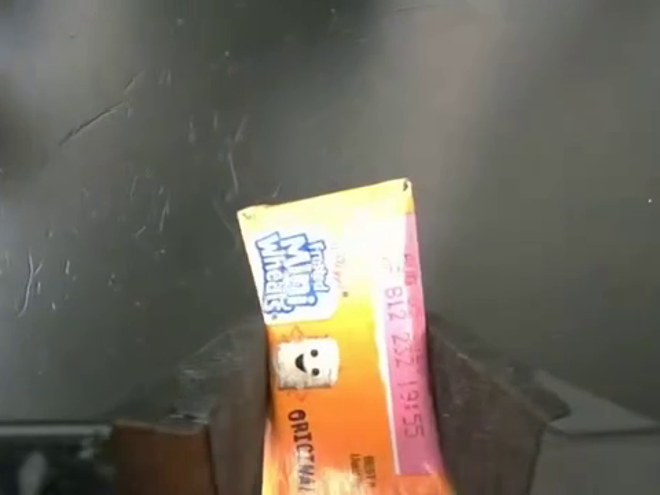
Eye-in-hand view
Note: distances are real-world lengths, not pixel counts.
> Let me check the distance from the point at (57, 283) to the point at (470, 369).
It's about 22.7 cm.
> The point at (319, 186) to the point at (568, 366), how far?
About 14.9 cm apart.
> For the point at (88, 21) and the point at (470, 369), whose distance to the camera is larger?
The point at (88, 21).
> Depth check: is the point at (319, 286) in front of the point at (319, 186) from the camera's point of view? True or false?
true
> For the point at (57, 283) and the point at (250, 366), which is farther from the camera?
The farther one is the point at (57, 283).
> Can you tell how far the point at (568, 366) is from the camera?
It's roughly 21.7 cm from the lens.
> what is distance between the point at (88, 21) and the point at (319, 286)
Roughly 24.7 cm.
